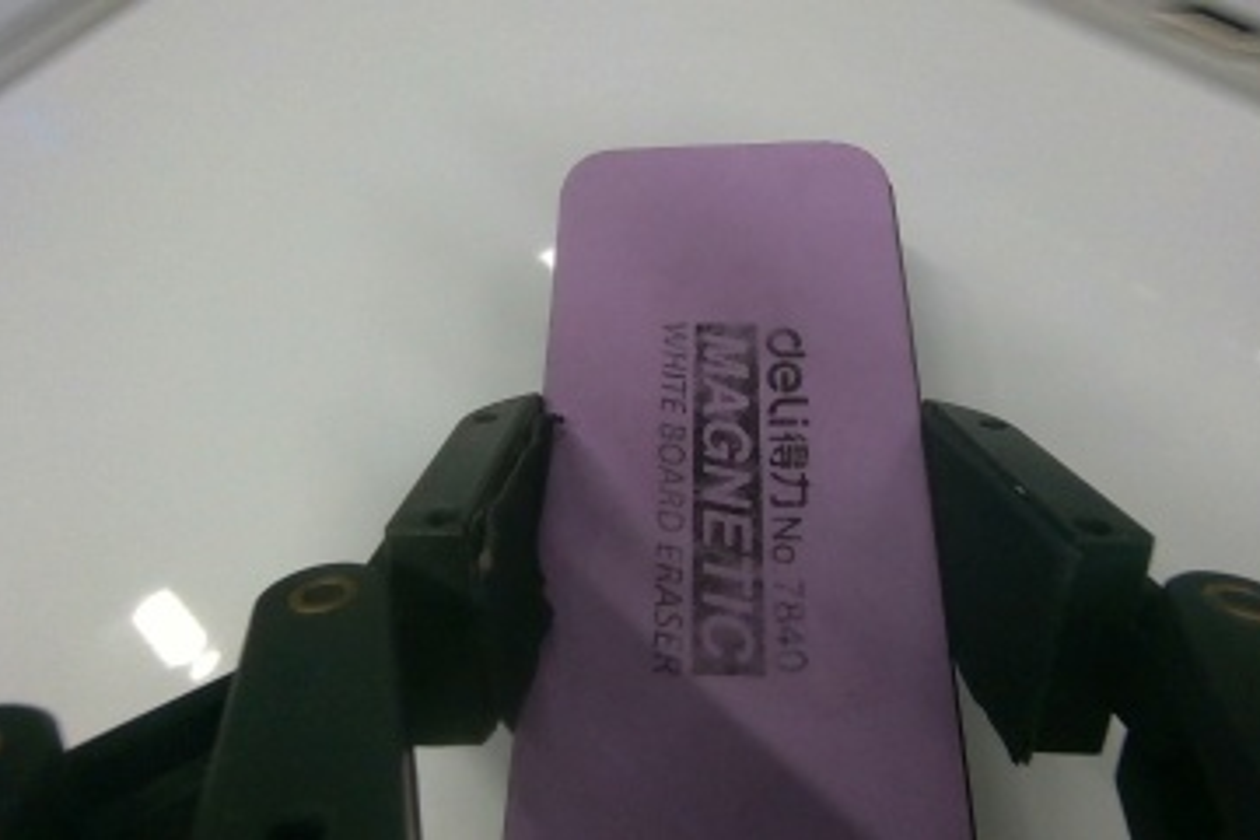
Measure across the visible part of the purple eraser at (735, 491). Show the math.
Physical size ≈ 4.2 cm
Endpoints: (547, 491), (925, 491)
Apparent size = 925 - 547 = 378 px
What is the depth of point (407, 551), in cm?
6.6
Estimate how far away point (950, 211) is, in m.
0.146
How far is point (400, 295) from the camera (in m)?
0.145
